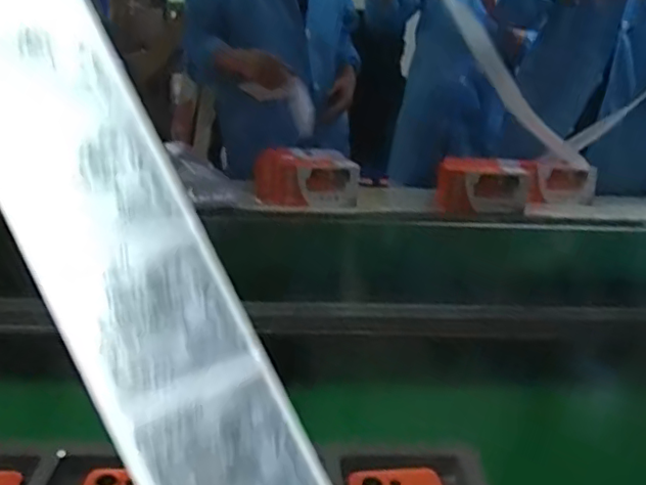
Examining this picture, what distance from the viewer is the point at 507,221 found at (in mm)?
1434

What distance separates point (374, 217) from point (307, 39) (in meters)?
0.536

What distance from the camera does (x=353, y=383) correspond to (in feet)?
6.163

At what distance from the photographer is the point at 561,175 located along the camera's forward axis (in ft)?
5.114

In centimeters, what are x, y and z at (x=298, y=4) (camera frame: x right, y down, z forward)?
(-6.3, -62.3, 163.5)

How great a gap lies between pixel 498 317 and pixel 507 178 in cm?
56.3

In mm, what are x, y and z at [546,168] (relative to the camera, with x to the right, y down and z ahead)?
(567, -188, 1577)

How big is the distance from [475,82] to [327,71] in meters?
0.548

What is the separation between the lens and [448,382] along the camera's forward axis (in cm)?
184.9

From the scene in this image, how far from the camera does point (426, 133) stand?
2098 millimetres

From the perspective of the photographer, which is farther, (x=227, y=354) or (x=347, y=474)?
(x=347, y=474)

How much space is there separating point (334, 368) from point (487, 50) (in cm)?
98.7

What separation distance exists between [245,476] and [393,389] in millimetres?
1802

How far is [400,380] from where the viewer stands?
1.874 m

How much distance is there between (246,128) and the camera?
6.277 ft

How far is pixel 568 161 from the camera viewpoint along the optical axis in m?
1.552

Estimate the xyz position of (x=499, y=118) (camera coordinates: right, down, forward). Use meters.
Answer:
(0.541, -0.381, 1.908)

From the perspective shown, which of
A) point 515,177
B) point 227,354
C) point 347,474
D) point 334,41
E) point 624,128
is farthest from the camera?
point 334,41

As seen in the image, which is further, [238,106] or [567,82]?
[238,106]

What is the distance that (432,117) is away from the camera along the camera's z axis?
81.86 inches

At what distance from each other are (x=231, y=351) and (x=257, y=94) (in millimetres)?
1679

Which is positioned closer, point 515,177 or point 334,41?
point 515,177

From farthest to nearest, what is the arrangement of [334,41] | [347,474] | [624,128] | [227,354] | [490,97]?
[490,97] → [334,41] → [624,128] → [347,474] → [227,354]
